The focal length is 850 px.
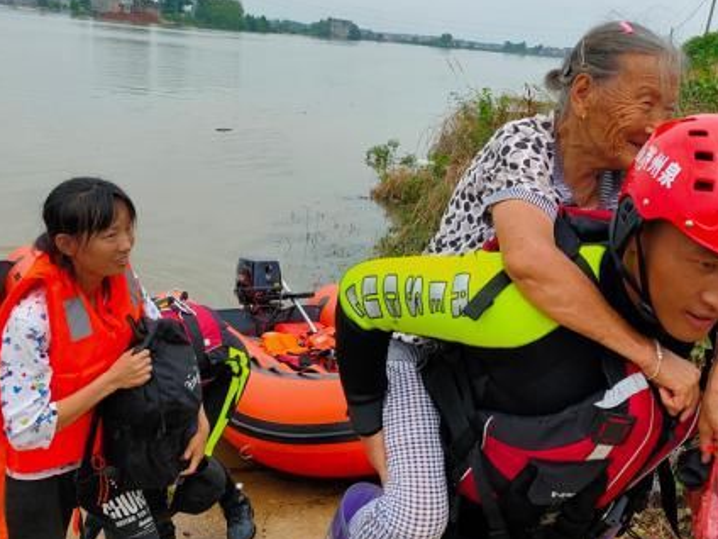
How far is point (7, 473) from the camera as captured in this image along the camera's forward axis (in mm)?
2399

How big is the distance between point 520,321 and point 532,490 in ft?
0.98

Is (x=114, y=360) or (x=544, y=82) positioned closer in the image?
(x=544, y=82)

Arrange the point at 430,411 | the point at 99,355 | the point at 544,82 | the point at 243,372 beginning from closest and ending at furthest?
the point at 430,411
the point at 544,82
the point at 99,355
the point at 243,372

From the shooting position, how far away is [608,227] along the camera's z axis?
5.28 feet

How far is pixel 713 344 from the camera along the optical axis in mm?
1664

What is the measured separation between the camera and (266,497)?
4.66 m

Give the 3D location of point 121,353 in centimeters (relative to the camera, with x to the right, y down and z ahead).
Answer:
(-65, 23, 246)

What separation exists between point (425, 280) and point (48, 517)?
1.46m

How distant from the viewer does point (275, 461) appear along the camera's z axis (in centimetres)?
467

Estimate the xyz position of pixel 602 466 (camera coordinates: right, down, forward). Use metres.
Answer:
(0.43, 0.35, 1.49)

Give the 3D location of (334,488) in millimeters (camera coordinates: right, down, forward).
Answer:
(-125, 1185, 4698)

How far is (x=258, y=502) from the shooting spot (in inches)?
181

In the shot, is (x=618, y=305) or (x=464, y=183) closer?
(x=618, y=305)

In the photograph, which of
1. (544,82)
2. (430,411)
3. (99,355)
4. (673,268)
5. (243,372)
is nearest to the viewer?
(673,268)

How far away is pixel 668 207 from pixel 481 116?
836cm

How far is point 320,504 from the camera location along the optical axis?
14.9 feet

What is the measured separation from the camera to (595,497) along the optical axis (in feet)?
5.11

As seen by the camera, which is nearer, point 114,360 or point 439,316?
point 439,316

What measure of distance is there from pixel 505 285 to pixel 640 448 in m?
0.39

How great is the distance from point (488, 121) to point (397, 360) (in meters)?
7.90

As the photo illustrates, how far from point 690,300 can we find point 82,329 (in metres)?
1.63

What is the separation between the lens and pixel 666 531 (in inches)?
148
